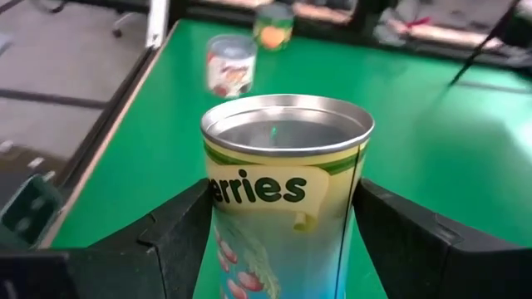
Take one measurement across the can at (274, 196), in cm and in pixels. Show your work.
Actual size ≈ 4.8 cm
Opposite edges: (213, 196), (351, 196)
Apparent size = 351 - 213 = 138 px
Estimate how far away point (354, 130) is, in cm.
10.1
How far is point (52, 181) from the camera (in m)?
0.247
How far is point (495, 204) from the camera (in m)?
0.306
